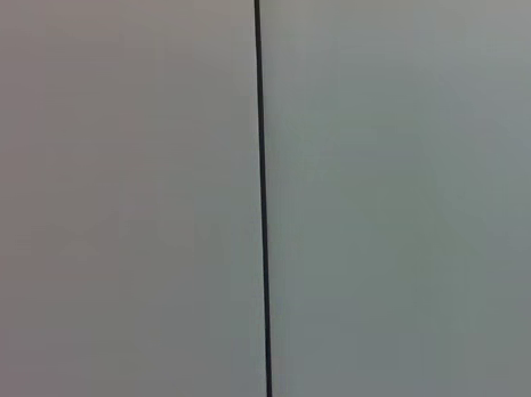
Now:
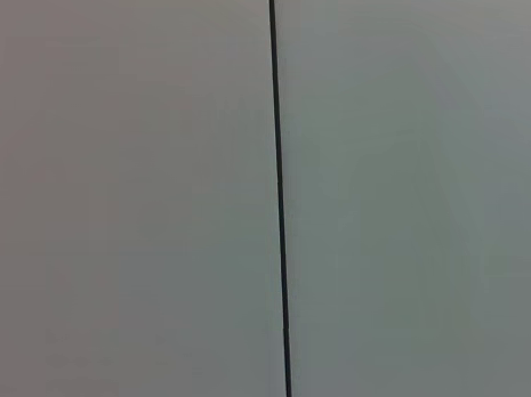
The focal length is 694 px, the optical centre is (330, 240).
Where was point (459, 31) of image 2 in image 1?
[452, 86]
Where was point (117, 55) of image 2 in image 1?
[96, 108]
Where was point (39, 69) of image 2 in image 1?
[13, 121]
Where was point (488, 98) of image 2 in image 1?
[482, 155]
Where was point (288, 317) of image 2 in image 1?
[271, 385]
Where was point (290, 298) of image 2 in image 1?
[274, 364]
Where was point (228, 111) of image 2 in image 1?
[212, 166]
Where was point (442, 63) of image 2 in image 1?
[435, 119]
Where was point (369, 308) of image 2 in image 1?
[357, 376]
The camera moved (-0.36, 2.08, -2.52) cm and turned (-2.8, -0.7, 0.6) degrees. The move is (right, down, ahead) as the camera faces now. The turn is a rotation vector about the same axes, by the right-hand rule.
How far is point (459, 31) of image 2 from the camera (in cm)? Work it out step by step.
Same point in image 1: (452, 86)
Lens distortion: small
Without the rotation = (452, 86) rotated by (2.8, 0.7, -0.6) degrees = (460, 48)
Parallax in y = 48 - 31 = 17 px
Pixels from centre = 48 - 240 = -192 px
Depth = (focal length * move down - pixels from centre * move ahead) / parallax = (694 * 2.08 - (-192) * (-2.52)) / 17 = (1443.52 - 483.84) / 17 = 959.68 / 17 = 56.5 cm
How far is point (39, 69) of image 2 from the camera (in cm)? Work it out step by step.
Same point in image 1: (13, 121)
Lens distortion: small
Without the rotation = (13, 121) rotated by (2.8, 0.7, -0.6) degrees = (19, 90)
Parallax in y = 90 - 69 = 21 px
Pixels from centre = 90 - 240 = -150 px
Depth = (focal length * move down - pixels from centre * move ahead) / parallax = (694 * 2.08 - (-150) * (-2.52)) / 21 = (1443.52 - 378) / 21 = 1065.52 / 21 = 50.7 cm
